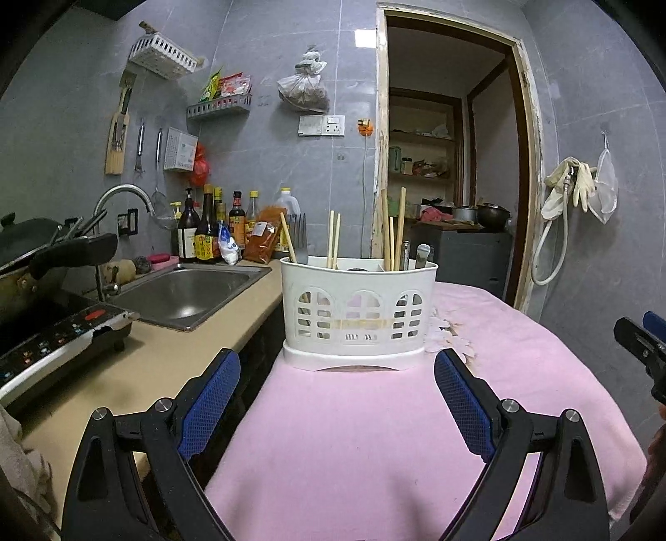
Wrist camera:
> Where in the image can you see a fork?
301,237
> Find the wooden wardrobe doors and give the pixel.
This photo doesn't show any wooden wardrobe doors.
